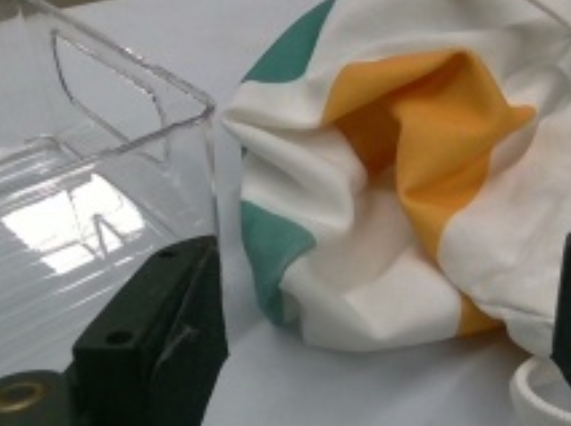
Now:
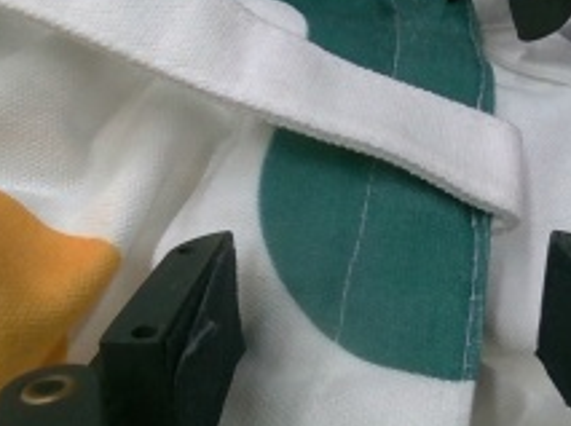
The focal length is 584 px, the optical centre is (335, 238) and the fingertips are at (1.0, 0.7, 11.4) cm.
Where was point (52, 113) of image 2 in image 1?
[502, 56]
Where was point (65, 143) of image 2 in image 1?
[501, 72]
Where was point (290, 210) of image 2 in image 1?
out of view
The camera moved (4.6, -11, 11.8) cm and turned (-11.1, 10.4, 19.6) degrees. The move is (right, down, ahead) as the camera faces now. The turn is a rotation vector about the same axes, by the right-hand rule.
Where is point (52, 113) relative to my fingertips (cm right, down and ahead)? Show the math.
Same point in image 1: (502, 56)
Lens distortion: small
Without the rotation = (502, 56) rotated by (11.1, -10.4, -19.6) degrees = (309, -101)
Shift in x = 309 - 52 = 257 px
Pixels from centre = 309 - 335 = -26 px
Depth = (focal length * move right - pixels from centre * move ahead) / shift = (584 * 4.6 - (-26) * 11.8) / 257 = (2686.4 - (-306.8)) / 257 = 2993.2 / 257 = 11.6 cm
Right of the camera = (x - centre x) * depth / focal length = (52 - 335) * 11.6 / 584 = -5.6 cm
Down from the camera = (y - centre y) * depth / focal length = (113 - 238) * 11.6 / 584 = -2.5 cm
Offset = (right, down, depth) - fingertips = (-5.6, -2.5, 11.6) - (1.0, 0.7, 11.4) = (-6.6, -3.2, 0.2) cm
Between the fingers? no
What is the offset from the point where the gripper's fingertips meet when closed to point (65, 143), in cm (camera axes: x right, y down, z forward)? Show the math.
Same point in image 1: (501, 72)
Lens distortion: small
Without the rotation = (501, 72) rotated by (11.1, -10.4, -19.6) degrees = (314, -83)
Shift in x = 314 - 65 = 249 px
Pixels from centre = 314 - 335 = -21 px
Depth = (focal length * move right - pixels from centre * move ahead) / shift = (584 * 4.6 - (-21) * 11.8) / 249 = (2686.4 - (-247.8)) / 249 = 2934.2 / 249 = 11.8 cm
Right of the camera = (x - centre x) * depth / focal length = (65 - 335) * 11.8 / 584 = -5.5 cm
Down from the camera = (y - centre y) * depth / focal length = (143 - 238) * 11.8 / 584 = -1.9 cm
Offset = (right, down, depth) - fingertips = (-5.5, -1.9, 11.8) - (1.0, 0.7, 11.4) = (-6.5, -2.6, 0.4) cm
Between the fingers? no
